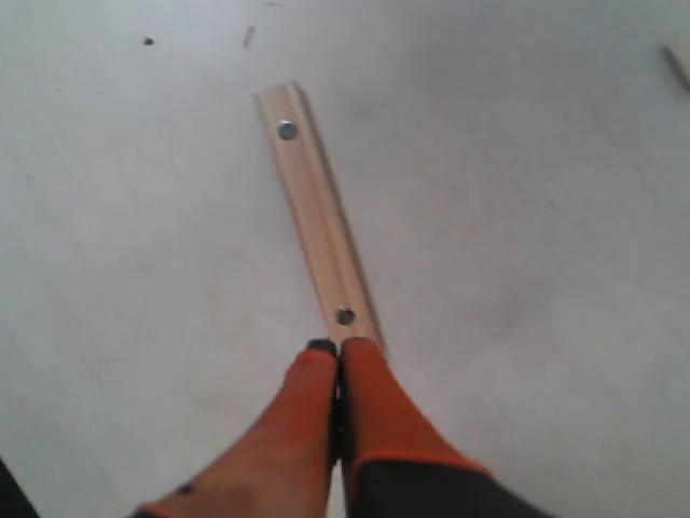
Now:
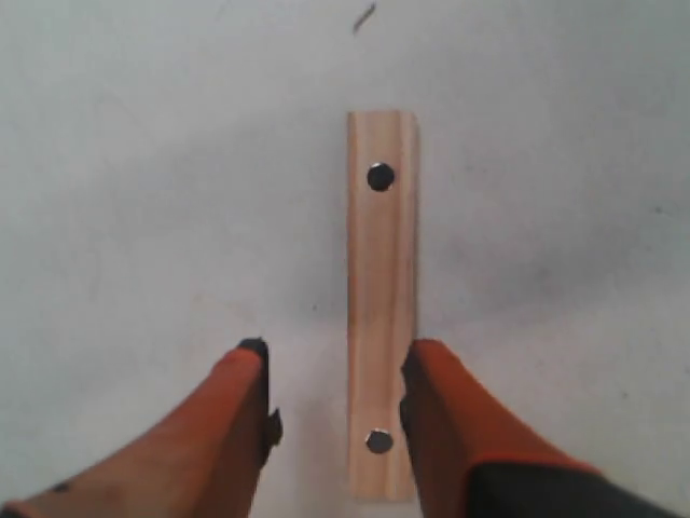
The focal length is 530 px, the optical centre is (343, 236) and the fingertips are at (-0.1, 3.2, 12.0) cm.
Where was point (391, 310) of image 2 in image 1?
[325, 226]
